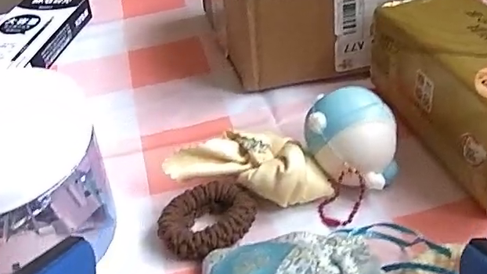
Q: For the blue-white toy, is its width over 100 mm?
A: No
